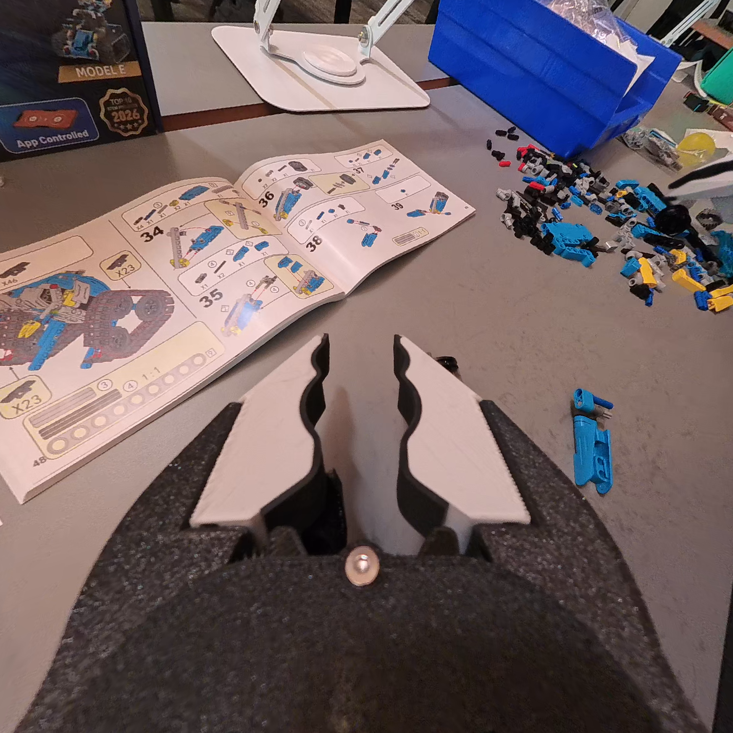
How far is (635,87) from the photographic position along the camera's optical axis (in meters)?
0.461

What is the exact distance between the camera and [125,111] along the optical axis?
21.9 cm

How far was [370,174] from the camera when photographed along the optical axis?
0.938ft

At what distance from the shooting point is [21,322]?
0.153 meters

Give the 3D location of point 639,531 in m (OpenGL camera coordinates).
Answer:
(0.166, -0.100, -0.186)

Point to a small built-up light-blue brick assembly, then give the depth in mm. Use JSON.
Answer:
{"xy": [591, 441], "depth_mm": 194}

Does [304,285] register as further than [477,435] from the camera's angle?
Yes

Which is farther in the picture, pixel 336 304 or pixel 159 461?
pixel 336 304

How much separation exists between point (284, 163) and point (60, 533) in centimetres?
26.3

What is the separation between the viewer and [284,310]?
179 mm

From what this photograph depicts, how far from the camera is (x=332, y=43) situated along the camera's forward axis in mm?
394

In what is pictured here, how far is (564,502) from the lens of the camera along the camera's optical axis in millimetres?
66

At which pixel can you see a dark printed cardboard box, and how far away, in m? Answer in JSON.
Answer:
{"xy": [70, 79], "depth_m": 0.188}

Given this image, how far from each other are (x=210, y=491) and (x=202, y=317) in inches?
5.16

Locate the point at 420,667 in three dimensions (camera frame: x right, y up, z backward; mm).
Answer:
(7, -40, -41)

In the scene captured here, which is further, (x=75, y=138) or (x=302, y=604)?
(x=75, y=138)

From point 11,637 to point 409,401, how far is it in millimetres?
162

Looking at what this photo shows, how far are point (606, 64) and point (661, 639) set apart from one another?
516 mm

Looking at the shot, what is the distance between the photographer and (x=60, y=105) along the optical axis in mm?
193

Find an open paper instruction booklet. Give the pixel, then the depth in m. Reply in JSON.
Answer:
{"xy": [238, 257], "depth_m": 0.188}
